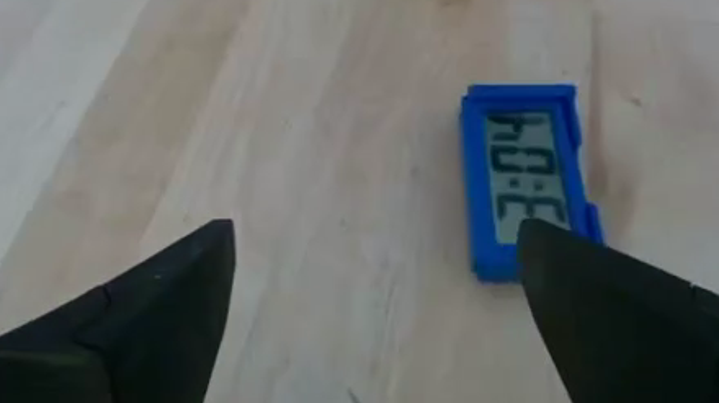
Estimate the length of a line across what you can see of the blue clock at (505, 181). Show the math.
True span ~ 3.4 cm
Edge pixels: (464, 185), (581, 176)
Span in pixels = sqrt((581 - 464)**2 + (185 - 176)**2) = 117 px
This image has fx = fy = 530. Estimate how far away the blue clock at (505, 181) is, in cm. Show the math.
Depth = focal length * true span / span in pixels = 530 * 3.4 / 117 = 15.4 cm
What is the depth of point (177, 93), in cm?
20.9
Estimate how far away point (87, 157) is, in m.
0.199
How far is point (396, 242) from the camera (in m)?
0.167
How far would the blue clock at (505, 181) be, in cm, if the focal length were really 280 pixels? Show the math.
Depth = focal length * true span / span in pixels = 280 * 3.4 / 117 = 8.1 cm
